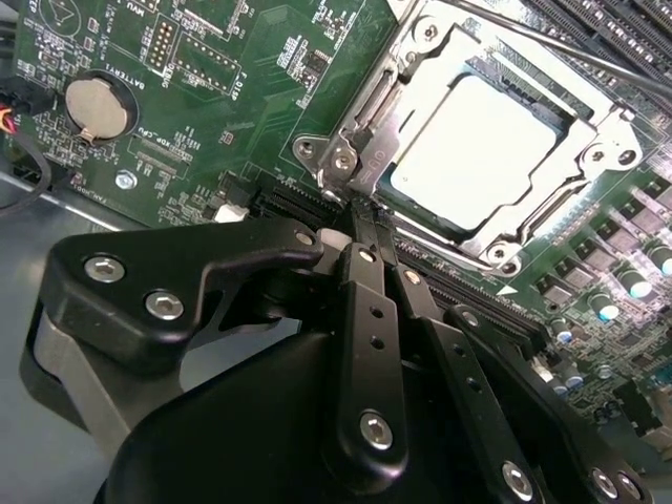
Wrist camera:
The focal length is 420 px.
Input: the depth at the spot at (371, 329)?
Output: Roughly 0.085 m from the viewpoint.
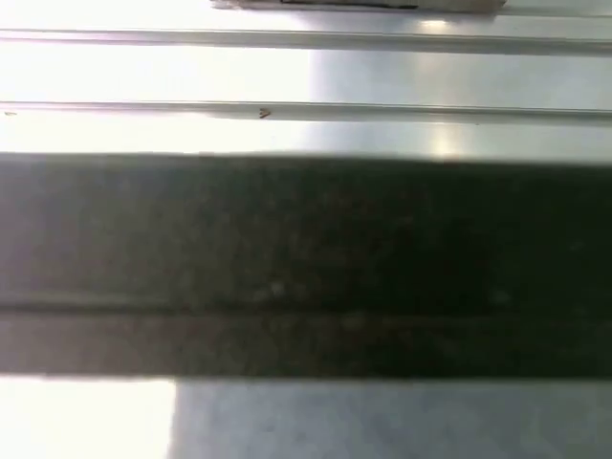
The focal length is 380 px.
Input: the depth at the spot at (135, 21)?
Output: Roughly 0.200 m from the viewpoint.
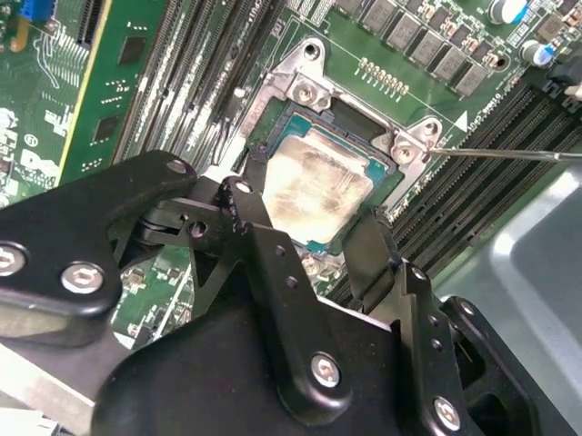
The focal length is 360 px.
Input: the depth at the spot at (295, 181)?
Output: Roughly 0.147 m from the viewpoint.
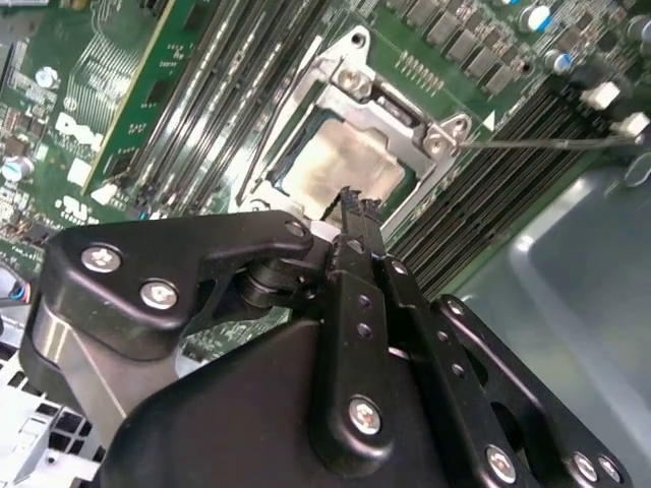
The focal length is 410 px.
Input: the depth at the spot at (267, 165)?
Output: Roughly 0.176 m from the viewpoint.
